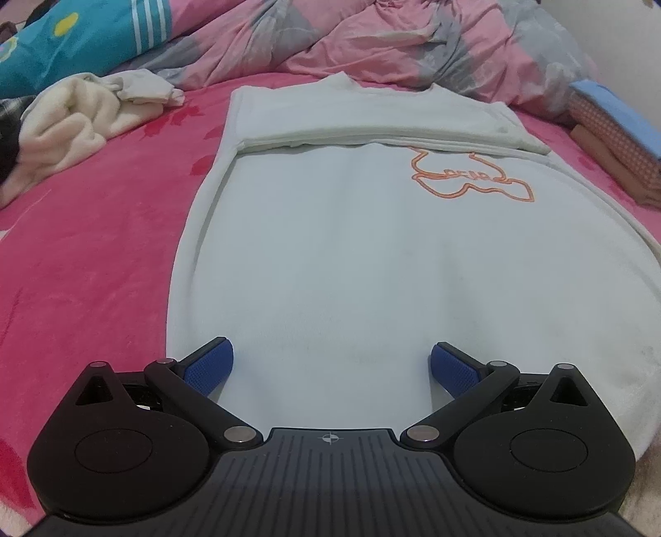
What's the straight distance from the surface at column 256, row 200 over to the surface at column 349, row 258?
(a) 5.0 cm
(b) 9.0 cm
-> (b) 9.0 cm
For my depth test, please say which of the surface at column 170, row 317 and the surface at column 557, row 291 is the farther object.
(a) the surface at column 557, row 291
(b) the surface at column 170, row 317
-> (a) the surface at column 557, row 291
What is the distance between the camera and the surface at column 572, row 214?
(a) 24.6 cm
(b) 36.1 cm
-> (a) 24.6 cm
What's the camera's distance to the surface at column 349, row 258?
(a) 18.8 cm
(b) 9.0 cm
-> (a) 18.8 cm
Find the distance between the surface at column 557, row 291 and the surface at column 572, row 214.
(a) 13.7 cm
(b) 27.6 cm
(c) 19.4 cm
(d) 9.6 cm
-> (a) 13.7 cm
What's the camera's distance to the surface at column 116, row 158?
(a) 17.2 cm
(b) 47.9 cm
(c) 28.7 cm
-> (c) 28.7 cm
